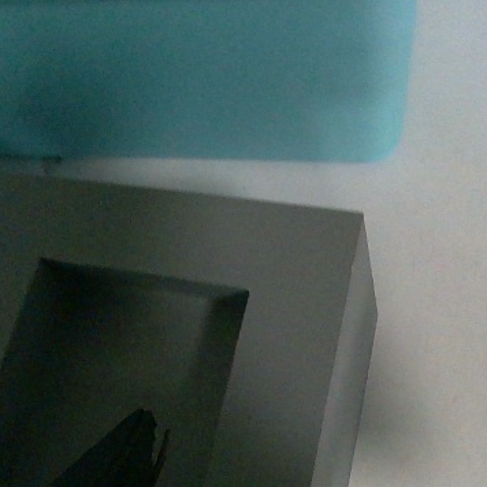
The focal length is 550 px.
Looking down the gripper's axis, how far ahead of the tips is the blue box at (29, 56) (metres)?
About 0.096 metres
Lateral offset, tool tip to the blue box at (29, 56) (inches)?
Left: 3.6 inches
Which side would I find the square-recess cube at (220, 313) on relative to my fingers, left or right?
Left
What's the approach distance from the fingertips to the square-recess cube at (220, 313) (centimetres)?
About 2.8 centimetres
